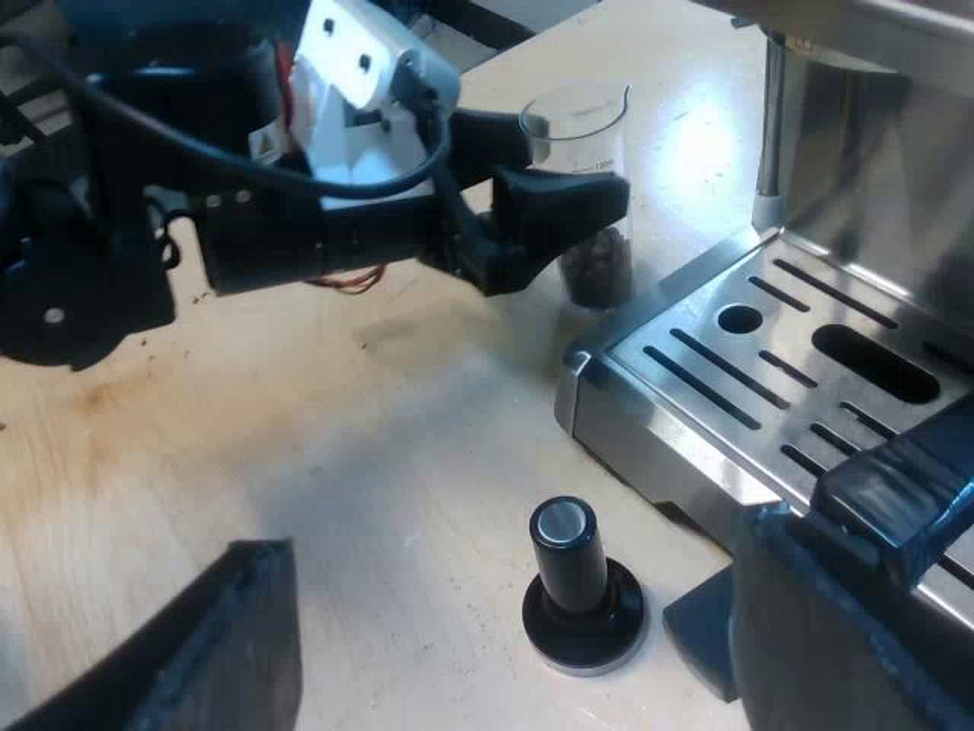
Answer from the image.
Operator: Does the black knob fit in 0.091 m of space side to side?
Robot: yes
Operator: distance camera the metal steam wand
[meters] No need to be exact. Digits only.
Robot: 0.39
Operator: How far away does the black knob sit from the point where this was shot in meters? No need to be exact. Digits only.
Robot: 0.35
